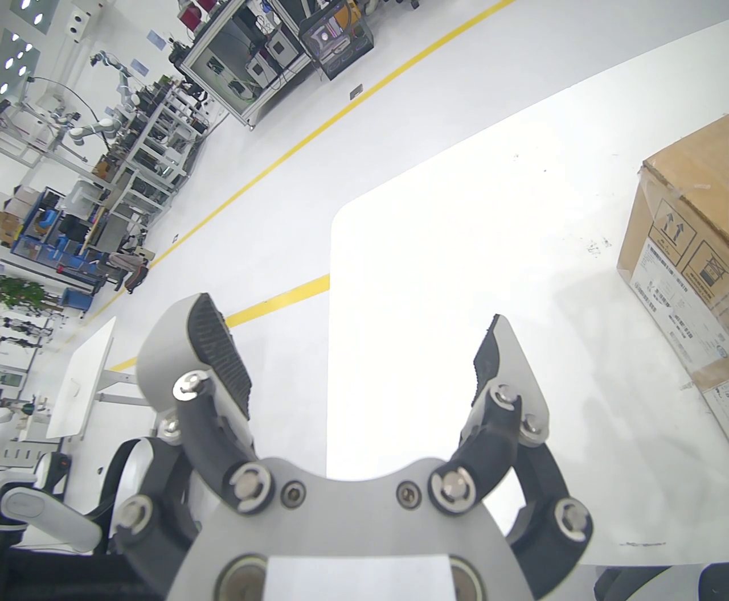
<question>How far from the camera would you say the spot at pixel column 572, row 162 is? Reply in plain English.</question>
<answer>The camera's distance to the spot at pixel column 572, row 162 comes out to 35.6cm.</answer>
<question>Which is farther away in this picture, the spot at pixel column 136, row 85 or the spot at pixel column 462, row 95? Reply in plain English.</question>
<answer>In this photo, of the spot at pixel column 136, row 85 and the spot at pixel column 462, row 95, the more distant one is the spot at pixel column 136, row 85.</answer>
<question>What distance separates the spot at pixel column 564, row 371 from the camera? Reply in plain English.</question>
<answer>In camera coordinates, the spot at pixel column 564, row 371 has a depth of 28.8cm.</answer>
<question>Find the depth of the spot at pixel column 581, row 348. Reply in plain English.</question>
<answer>Looking through the camera, the spot at pixel column 581, row 348 is about 28.6cm away.</answer>
<question>camera to the spot at pixel column 576, row 39 distance pls
Reply in plain English.</question>
<answer>The spot at pixel column 576, row 39 appears at a camera distance of 108.6cm.</answer>
<question>Work out how far the spot at pixel column 547, row 25 is from the camera's viewpoint. Reply in plain English.</question>
<answer>The spot at pixel column 547, row 25 lies at roughly 120.5cm from the camera.</answer>
